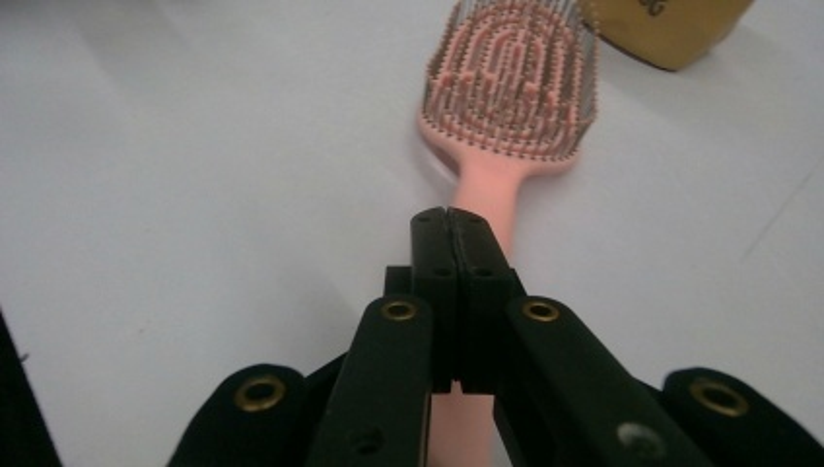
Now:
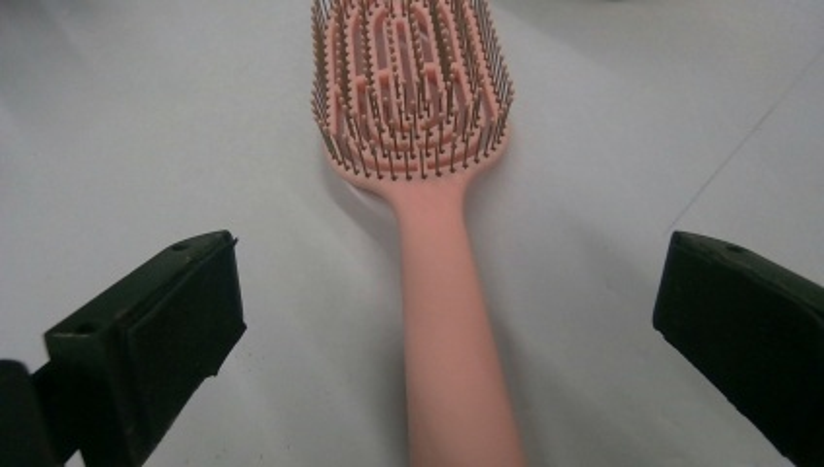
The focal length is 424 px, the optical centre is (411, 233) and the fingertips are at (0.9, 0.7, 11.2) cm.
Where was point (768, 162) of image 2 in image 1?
[815, 215]
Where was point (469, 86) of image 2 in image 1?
[557, 112]
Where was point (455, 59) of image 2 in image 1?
[553, 89]
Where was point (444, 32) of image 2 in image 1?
[552, 67]
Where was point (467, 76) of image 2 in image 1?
[558, 104]
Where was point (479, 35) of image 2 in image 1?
[579, 82]
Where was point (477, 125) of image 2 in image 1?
[553, 138]
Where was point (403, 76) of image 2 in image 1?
[505, 84]
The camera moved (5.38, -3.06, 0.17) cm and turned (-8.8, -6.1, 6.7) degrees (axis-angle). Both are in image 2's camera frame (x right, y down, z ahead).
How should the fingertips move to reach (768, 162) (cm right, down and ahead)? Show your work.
Same point in image 1: (815, 215)
Lens distortion: small
Without the rotation = (815, 215) rotated by (8.8, 6.1, -6.7) degrees = (916, 85)
Parallax in x = 916 − 768 = 148 px
Pixels from centre = 916 − 411 = 505 px
Depth = (focal length × move right − pixels from centre × move ahead) / parallax = (424 × 5.38 − 505 × 0.17) / 148 = (2281.12 − 85.85) / 148 = 2195.27 / 148 = 14.8 cm
Right of the camera = (x − centre x) × depth / focal length = (768 − 411) × 14.8 / 424 = 12.5 cm
Down from the camera = (y − centre y) × depth / focal length = (162 − 233) × 14.8 / 424 = -2.5 cm
From the fingertips = (right, down, depth) − fingertips = (12.5, -2.5, 14.8) − (0.9, 0.7, 11.2) = (11.6, -3.2, 3.6) cm
Between the fingers? no
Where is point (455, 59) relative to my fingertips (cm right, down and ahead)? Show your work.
Same point in image 1: (553, 89)
Lens distortion: small
Without the rotation = (553, 89) rotated by (8.8, 6.1, -6.7) degrees = (594, -17)
Parallax in x = 594 − 455 = 139 px
Pixels from centre = 594 − 411 = 183 px
Depth = (focal length × move right − pixels from centre × move ahead) / parallax = (424 × 5.38 − 183 × 0.17) / 139 = (2281.12 − 31.11) / 139 = 2250.01 / 139 = 16.2 cm
Right of the camera = (x − centre x) × depth / focal length = (455 − 411) × 16.2 / 424 = 1.7 cm
Down from the camera = (y − centre y) × depth / focal length = (59 − 233) × 16.2 / 424 = -6.6 cm
From the fingertips = (right, down, depth) − fingertips = (1.7, -6.6, 16.2) − (0.9, 0.7, 11.2) = (0.8, -7.3, 5.0) cm
Between the fingers? no
